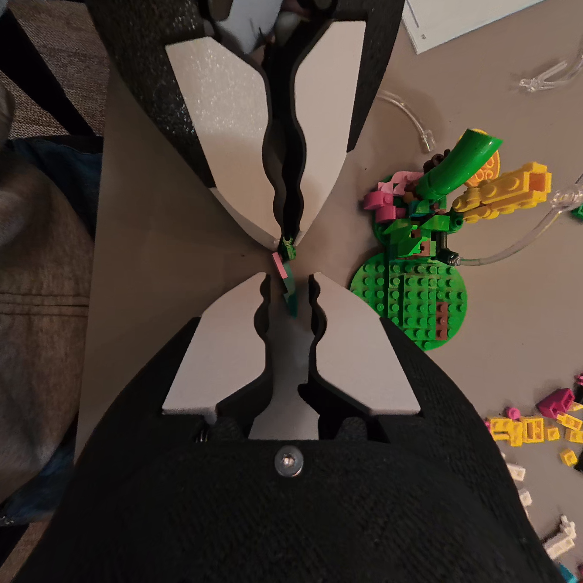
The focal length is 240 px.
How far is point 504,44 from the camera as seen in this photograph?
0.164m

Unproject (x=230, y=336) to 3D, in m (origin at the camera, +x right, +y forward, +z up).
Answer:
(-0.021, 0.086, -0.016)

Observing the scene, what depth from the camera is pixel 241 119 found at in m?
0.084

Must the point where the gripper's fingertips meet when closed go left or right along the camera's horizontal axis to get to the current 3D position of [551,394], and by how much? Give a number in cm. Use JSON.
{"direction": "right", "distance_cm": 18.2}

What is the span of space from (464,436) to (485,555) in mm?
23

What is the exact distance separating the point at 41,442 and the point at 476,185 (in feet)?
1.056

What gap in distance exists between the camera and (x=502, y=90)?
16.4 centimetres

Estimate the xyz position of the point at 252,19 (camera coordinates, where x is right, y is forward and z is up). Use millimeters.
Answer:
(-13, 81, 90)

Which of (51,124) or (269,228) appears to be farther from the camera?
(51,124)

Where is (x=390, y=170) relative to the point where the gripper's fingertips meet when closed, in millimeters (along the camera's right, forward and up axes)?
(64, 12, 70)

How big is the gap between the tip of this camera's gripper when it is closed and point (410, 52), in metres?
0.165

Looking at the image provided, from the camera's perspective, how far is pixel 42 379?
169 mm

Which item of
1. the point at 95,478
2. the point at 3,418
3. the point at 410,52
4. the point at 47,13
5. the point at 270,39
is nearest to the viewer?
the point at 95,478

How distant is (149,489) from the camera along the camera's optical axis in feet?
0.150

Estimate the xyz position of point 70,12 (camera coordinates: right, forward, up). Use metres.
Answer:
(-0.696, 0.771, 0.880)

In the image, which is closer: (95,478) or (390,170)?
(95,478)

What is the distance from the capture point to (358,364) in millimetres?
76

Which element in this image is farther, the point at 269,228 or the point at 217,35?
the point at 269,228

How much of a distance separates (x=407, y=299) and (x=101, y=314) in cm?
17.8

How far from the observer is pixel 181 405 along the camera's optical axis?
64mm

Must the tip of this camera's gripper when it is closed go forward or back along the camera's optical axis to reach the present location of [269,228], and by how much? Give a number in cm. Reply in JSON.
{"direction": "back", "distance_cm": 2.4}

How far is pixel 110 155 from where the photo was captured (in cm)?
13.8

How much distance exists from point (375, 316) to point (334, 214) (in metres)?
0.082

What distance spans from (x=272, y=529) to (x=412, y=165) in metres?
0.187

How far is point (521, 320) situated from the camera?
168 millimetres

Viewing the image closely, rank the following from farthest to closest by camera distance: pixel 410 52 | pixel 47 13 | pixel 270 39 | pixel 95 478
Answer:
pixel 47 13
pixel 410 52
pixel 270 39
pixel 95 478

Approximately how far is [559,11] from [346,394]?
296 millimetres
